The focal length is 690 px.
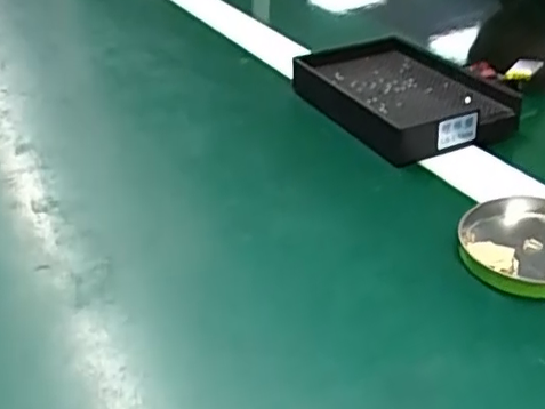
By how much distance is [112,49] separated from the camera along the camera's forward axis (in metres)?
0.604

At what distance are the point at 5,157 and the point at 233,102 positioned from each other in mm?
155

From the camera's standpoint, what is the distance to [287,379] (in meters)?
0.267

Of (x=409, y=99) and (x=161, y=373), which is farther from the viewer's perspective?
(x=409, y=99)

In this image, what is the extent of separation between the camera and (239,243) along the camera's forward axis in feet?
1.163

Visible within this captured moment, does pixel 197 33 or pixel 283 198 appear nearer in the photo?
pixel 283 198

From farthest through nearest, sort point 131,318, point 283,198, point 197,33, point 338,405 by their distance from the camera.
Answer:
point 197,33 > point 283,198 > point 131,318 > point 338,405

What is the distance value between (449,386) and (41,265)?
20.1 cm

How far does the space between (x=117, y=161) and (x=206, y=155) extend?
2.23 inches

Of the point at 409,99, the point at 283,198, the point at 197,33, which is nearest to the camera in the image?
the point at 283,198

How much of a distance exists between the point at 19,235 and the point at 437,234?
0.214m

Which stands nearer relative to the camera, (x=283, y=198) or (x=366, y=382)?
(x=366, y=382)

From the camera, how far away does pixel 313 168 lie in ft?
1.311

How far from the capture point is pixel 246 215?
37.4 cm

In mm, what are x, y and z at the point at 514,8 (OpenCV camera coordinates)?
(465, -376, 1314)

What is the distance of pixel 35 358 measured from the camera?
0.938 feet

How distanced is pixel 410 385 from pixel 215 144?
0.758ft

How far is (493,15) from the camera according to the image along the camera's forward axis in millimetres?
1322

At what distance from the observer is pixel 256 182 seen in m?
0.399

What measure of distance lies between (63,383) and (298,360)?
9.3 cm

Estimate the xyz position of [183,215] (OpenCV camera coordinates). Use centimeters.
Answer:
(-4.9, 0.6, 37.8)

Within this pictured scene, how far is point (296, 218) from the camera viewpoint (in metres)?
0.365

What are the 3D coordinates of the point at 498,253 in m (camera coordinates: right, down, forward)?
(0.103, 0.022, 0.312)
